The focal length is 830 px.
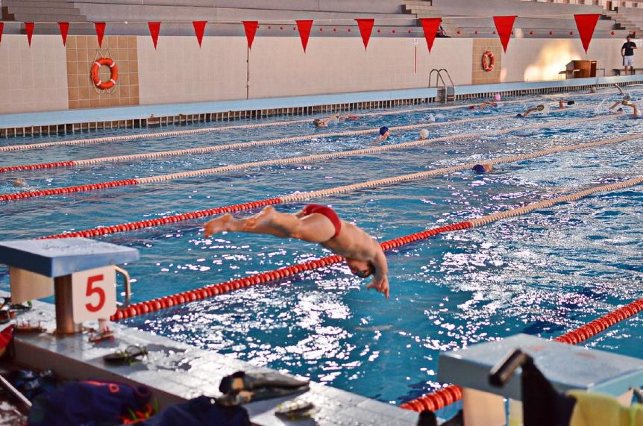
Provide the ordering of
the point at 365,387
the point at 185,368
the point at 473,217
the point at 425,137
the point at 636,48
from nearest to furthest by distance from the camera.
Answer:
the point at 185,368 → the point at 365,387 → the point at 473,217 → the point at 425,137 → the point at 636,48

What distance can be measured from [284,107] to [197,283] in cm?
1107

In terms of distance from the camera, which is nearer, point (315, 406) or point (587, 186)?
point (315, 406)

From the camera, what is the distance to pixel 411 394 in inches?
151

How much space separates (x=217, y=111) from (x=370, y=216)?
8.33 metres

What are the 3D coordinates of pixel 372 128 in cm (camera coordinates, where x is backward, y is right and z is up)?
(-1365, 85, 140)

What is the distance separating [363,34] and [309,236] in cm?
1128

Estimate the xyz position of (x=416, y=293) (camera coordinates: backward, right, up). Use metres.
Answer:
(-5.27, 0.61, -0.51)

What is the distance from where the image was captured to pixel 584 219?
7156 millimetres

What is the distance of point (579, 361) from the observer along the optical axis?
2096mm

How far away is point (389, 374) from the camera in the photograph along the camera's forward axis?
4.05 metres

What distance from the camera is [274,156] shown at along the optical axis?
34.8 feet

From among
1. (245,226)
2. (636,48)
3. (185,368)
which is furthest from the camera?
(636,48)

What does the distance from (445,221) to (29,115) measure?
8105mm

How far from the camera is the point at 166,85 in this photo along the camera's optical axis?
15.5 metres

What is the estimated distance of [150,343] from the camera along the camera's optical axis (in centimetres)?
346

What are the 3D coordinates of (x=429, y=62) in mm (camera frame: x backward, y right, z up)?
(-20562, 2700, 3758)

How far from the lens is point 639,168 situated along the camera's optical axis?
31.7 ft

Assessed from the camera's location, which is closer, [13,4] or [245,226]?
[245,226]

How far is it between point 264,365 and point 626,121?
12088mm

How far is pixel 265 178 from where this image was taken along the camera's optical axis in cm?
912

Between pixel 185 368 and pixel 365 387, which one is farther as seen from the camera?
pixel 365 387

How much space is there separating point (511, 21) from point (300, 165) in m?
3.22
